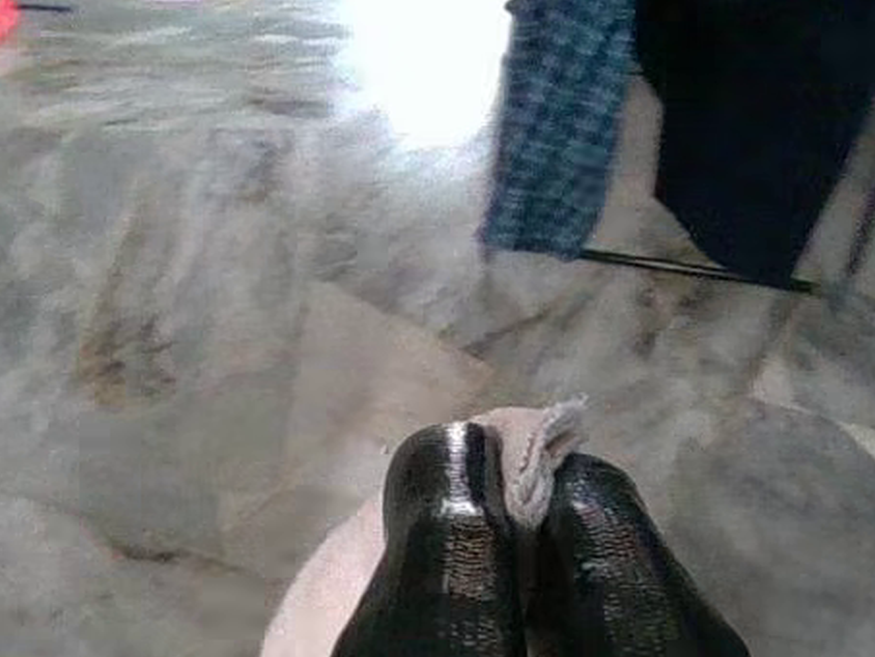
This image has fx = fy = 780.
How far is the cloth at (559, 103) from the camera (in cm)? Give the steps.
Actual size: about 8.7 cm
Edges: (504, 96), (619, 112)
Apparent size = sqrt((619 - 504)^2 + (112 - 96)^2) = 116 px
Distance from the camera = focal length * actual size / apparent size = 780 * 8.7 / 116 = 58.5 cm
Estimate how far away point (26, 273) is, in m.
1.163
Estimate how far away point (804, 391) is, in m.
1.101
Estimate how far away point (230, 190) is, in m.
1.330
